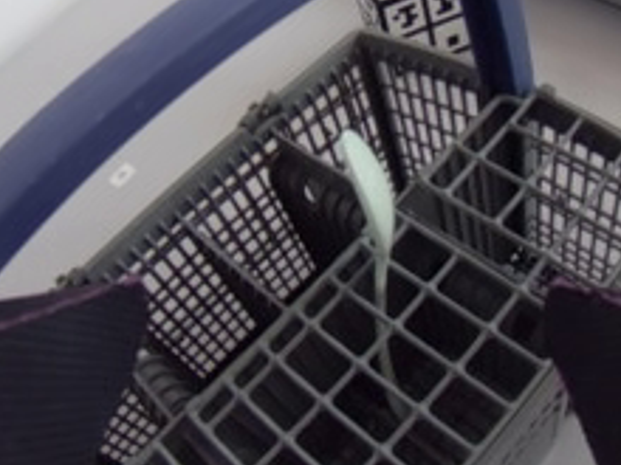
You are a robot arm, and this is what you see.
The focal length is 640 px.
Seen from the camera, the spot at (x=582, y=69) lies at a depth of 36cm.
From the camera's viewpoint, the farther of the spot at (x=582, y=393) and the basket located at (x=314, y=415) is the basket located at (x=314, y=415).
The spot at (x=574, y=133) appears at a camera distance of 20cm.
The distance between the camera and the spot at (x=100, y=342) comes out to 10cm.
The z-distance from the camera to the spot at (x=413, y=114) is 26cm.
